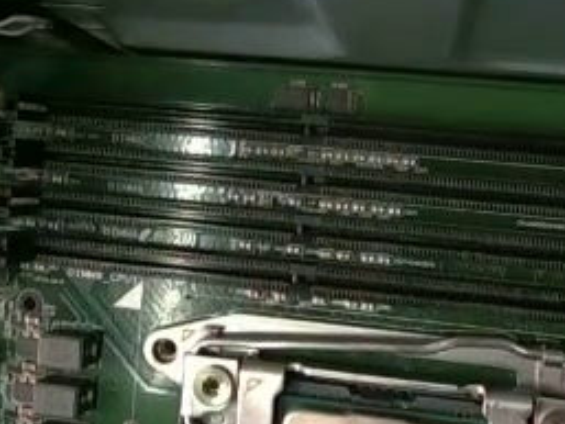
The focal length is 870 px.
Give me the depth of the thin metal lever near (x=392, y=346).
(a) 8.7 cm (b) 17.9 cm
(b) 17.9 cm

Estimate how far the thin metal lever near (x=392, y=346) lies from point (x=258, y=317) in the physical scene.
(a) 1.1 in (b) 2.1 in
(a) 1.1 in

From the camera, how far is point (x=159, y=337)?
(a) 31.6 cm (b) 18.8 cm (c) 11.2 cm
(b) 18.8 cm

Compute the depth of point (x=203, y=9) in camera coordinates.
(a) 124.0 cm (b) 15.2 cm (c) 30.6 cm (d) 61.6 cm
(b) 15.2 cm

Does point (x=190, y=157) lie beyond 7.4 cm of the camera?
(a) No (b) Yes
(b) Yes

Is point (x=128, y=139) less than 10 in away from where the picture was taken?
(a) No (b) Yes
(b) Yes

